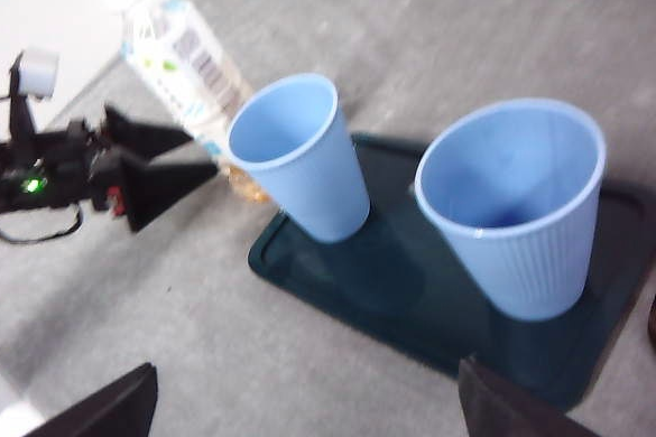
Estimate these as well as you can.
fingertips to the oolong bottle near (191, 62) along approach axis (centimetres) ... 29
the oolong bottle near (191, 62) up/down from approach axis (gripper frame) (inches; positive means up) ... 3
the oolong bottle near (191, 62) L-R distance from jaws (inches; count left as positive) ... 3
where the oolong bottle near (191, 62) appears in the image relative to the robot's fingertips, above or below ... above
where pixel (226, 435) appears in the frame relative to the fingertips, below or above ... below
